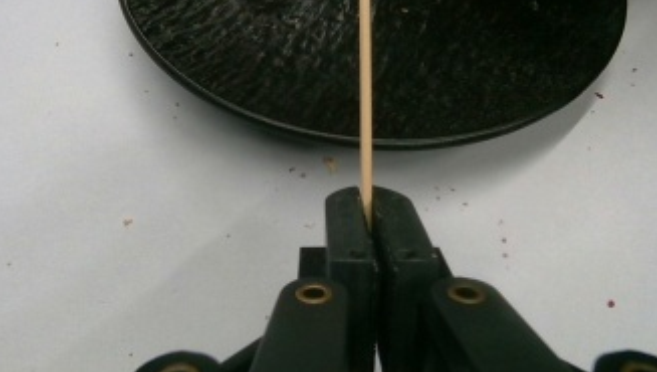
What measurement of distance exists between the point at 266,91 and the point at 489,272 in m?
0.09

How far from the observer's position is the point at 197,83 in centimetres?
14.3

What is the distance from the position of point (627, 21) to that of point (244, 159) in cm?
18.6

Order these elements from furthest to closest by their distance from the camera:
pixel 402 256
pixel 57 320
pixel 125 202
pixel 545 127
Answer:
pixel 545 127
pixel 125 202
pixel 57 320
pixel 402 256

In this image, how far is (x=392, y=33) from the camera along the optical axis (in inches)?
7.05

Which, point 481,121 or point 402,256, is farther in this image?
point 481,121

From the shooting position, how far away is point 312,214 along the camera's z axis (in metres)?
0.15

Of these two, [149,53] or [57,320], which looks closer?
[57,320]

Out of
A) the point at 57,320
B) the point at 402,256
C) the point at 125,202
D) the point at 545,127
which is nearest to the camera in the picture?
the point at 402,256

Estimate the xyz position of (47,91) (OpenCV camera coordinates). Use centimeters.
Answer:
(-11.0, -3.7, 16.8)

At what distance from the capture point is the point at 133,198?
14.7cm

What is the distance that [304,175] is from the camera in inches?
6.09

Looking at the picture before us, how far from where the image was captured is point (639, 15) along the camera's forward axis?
0.21 m

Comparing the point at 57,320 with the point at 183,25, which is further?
the point at 183,25

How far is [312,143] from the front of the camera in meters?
0.16

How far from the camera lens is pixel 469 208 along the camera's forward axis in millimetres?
151

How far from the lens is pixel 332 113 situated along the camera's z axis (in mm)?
144

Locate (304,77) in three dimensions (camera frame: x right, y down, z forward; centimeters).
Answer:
(-0.9, -3.9, 15.8)

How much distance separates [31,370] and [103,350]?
0.02m

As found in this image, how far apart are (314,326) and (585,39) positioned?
162 millimetres

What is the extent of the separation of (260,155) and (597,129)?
130mm

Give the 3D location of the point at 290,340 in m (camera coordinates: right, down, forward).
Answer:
(-0.005, 0.022, 0.061)
